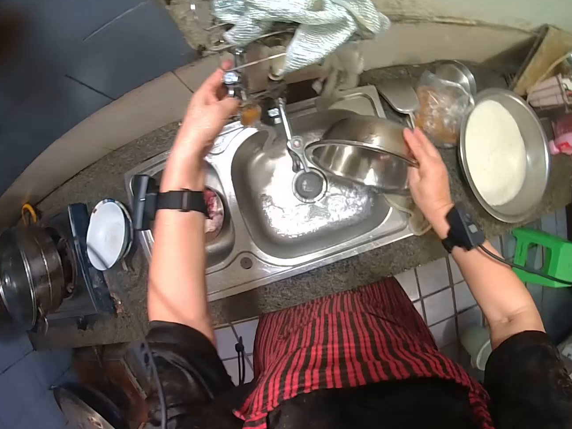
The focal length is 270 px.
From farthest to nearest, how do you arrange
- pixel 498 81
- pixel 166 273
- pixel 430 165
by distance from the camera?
pixel 498 81 > pixel 430 165 > pixel 166 273

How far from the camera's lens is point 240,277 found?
0.71 m

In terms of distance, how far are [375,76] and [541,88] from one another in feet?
1.71

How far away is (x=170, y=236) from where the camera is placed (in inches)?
12.20

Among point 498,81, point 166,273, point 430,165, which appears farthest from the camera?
point 498,81

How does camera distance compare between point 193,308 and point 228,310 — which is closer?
point 193,308

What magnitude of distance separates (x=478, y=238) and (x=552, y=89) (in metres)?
0.63

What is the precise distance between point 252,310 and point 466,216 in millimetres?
601

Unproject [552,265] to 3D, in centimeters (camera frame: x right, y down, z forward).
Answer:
(147.5, 28.3, 94.6)

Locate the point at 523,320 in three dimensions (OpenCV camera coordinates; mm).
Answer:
(304, 141, 233)

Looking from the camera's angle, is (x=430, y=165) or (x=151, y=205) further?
(x=430, y=165)

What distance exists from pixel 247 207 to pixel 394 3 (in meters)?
0.67

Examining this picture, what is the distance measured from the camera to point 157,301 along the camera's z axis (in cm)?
30.3

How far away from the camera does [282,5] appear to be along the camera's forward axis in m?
0.20

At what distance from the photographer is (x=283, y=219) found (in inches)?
34.83

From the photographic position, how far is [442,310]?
1.43 m

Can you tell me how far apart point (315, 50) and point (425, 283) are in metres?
1.53

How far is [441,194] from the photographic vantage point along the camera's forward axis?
0.39 meters

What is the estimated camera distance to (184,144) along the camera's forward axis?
31.2 centimetres

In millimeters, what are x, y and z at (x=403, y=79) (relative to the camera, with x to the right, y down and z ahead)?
(315, -393, 651)

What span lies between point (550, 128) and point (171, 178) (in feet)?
4.25

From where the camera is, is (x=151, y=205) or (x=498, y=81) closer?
(x=151, y=205)

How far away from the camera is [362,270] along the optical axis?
706mm
